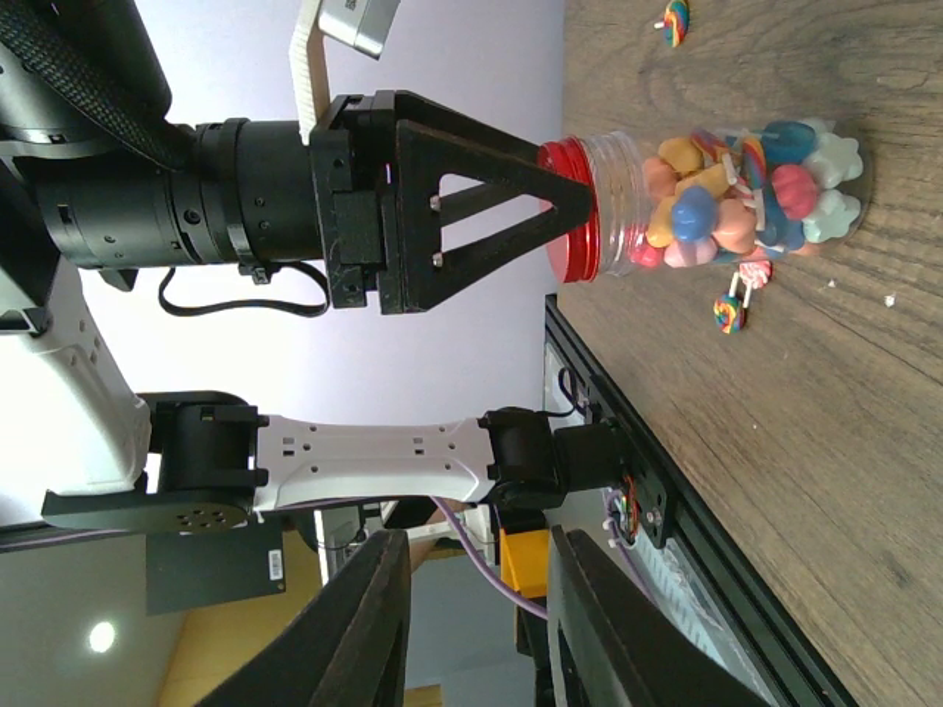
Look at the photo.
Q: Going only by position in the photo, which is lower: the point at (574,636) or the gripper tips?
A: The point at (574,636)
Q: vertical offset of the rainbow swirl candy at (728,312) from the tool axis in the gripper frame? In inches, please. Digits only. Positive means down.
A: 2.2
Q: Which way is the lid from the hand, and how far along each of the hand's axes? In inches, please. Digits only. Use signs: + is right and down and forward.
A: [1.6, -0.3, 6.5]
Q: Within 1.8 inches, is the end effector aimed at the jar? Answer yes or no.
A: No
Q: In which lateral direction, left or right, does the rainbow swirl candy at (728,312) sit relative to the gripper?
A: right
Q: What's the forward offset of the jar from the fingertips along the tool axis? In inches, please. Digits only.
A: 6.9
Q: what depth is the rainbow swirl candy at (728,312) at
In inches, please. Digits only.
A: 13.9
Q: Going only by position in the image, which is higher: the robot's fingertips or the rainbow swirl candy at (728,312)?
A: The rainbow swirl candy at (728,312)
